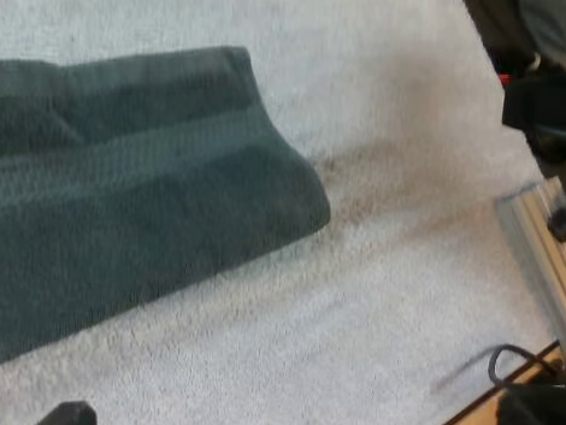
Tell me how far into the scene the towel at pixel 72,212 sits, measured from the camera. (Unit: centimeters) Estimated at 38.3cm.
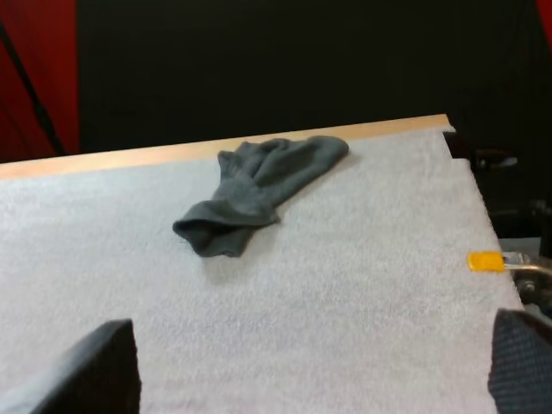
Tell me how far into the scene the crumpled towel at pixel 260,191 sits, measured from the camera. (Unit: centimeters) Estimated at 59.2cm.
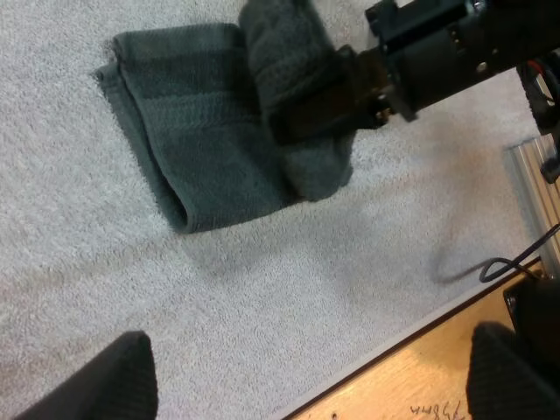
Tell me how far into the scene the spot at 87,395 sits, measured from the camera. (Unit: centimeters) Estimated at 7.4cm.
